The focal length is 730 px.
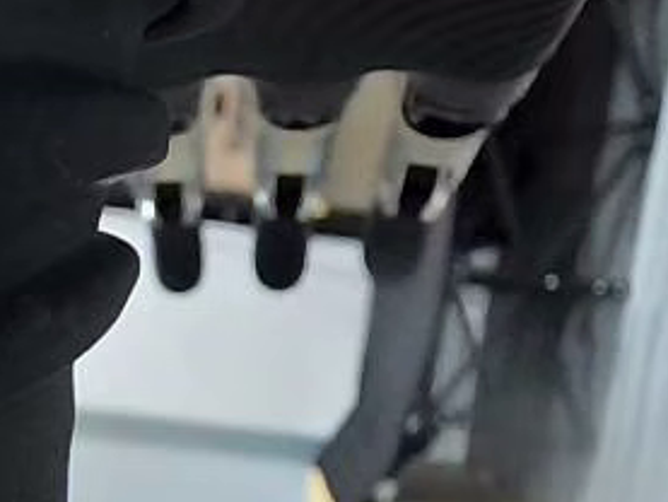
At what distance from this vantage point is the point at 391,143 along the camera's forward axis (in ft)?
0.416

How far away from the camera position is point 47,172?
0.180 feet

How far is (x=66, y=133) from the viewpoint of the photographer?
0.182 feet

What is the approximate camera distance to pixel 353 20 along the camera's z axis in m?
0.083

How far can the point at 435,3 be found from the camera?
0.084 metres

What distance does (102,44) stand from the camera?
0.187 feet

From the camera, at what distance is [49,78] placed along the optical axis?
2.11 inches

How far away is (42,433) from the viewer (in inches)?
2.60

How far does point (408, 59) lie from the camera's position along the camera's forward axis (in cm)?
9.2
